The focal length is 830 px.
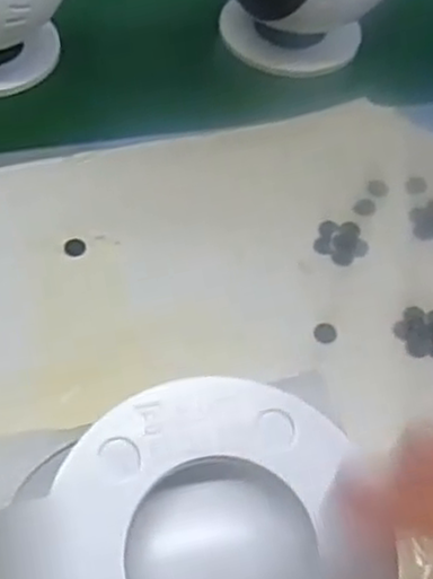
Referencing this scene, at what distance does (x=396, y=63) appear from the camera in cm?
193.4

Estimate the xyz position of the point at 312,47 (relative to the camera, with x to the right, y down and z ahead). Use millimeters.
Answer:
(59, -148, 519)

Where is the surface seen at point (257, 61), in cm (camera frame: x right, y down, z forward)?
(2.5, -14.0, 51.6)

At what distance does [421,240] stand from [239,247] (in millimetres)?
93

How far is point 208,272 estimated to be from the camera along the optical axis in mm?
401

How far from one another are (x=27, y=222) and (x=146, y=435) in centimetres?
22.5

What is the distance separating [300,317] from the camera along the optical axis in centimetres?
38.7

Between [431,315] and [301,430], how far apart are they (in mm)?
204

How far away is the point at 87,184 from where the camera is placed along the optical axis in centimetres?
42.1

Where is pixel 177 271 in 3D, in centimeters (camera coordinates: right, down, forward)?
(-1.9, -0.9, 40.0)

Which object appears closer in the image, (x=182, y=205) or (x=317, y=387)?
(x=317, y=387)

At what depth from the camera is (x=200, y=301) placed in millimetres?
389

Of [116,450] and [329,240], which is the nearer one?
[116,450]

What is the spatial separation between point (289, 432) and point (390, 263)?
223mm

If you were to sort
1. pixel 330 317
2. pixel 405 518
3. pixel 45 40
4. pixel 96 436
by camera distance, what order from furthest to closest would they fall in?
pixel 45 40, pixel 330 317, pixel 96 436, pixel 405 518

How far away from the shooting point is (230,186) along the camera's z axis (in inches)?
17.23

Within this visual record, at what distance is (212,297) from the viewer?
39.2cm

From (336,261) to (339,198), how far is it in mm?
42

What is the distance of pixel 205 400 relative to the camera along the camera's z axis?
8.06 inches

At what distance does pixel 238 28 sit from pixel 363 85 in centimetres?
152.2

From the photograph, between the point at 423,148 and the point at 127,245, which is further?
the point at 423,148

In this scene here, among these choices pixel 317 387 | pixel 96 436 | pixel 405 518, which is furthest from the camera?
pixel 317 387

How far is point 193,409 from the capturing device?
20.3cm
